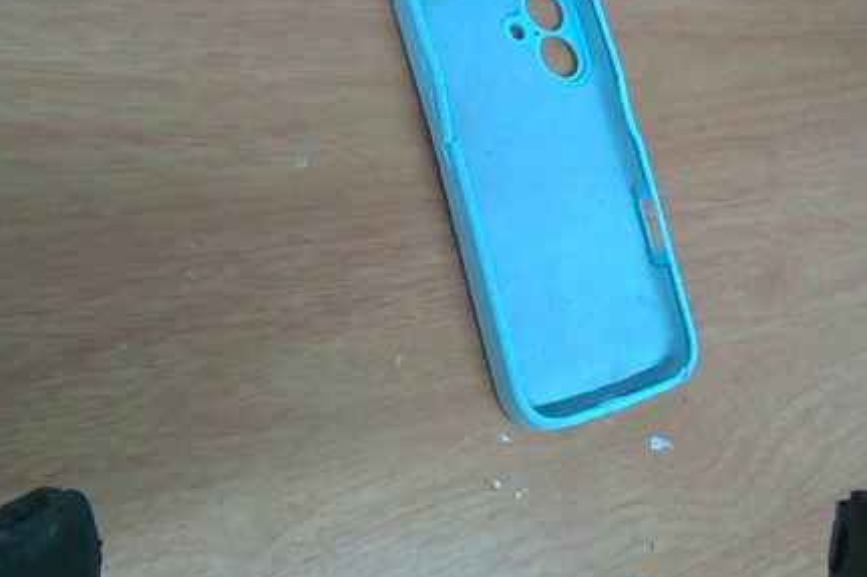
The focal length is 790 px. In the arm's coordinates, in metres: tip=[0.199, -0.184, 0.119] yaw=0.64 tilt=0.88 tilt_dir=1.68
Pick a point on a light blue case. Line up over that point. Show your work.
Light blue case: pixel (542, 161)
Spot straight below the gripper: (216, 505)
Gap right in the picture ≈ 0.093 m
Gap up in the picture ≈ 0.108 m
Picture right, in the arm's axes = (cos(yaw), sin(yaw)) = (cos(0.64), sin(0.64)) = (0.802, 0.597)
Picture up, in the arm's axes = (-sin(yaw), cos(yaw)) = (-0.597, 0.802)
Move = gap right * picture right + gap up * picture up = 0.093 * (0.802, 0.597) + 0.108 * (-0.597, 0.802) = (0.010, 0.142) m
Goal = tip + move = (0.199, -0.184) + (0.010, 0.142) = (0.209, -0.042) m
Length of the move = sqrt(0.010^2 + 0.142^2) = 0.142 m
Lined up already (within 0.02 m)? 0.142 >= 0.02, so no
